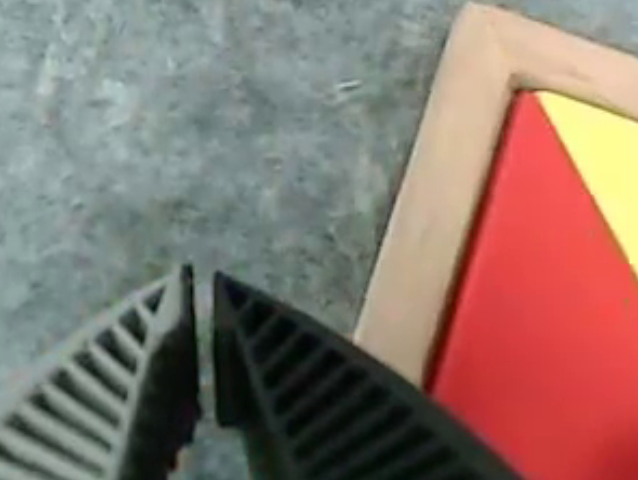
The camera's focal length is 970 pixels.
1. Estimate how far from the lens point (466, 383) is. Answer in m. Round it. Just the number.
0.16
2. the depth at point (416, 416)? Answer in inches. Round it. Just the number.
4
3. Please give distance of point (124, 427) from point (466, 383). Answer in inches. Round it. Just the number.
3
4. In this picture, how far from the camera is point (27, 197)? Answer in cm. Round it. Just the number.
17
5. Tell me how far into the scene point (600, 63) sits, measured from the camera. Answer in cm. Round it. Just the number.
18
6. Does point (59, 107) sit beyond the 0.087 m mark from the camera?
yes
